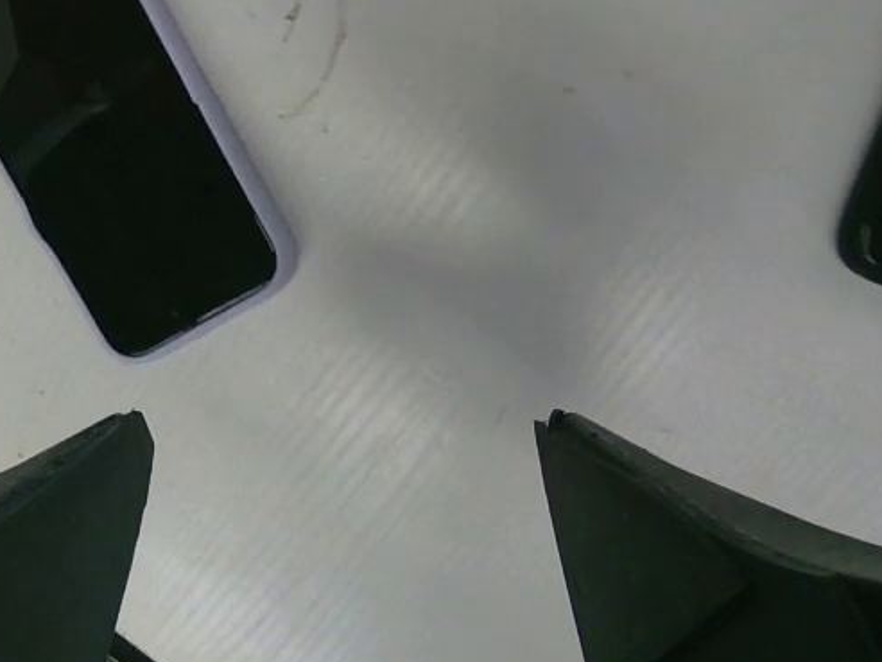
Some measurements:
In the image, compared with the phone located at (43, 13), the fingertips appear lower.
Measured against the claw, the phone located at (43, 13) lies left.
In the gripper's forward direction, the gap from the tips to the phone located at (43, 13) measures 0.14 m.
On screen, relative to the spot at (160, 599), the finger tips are higher.
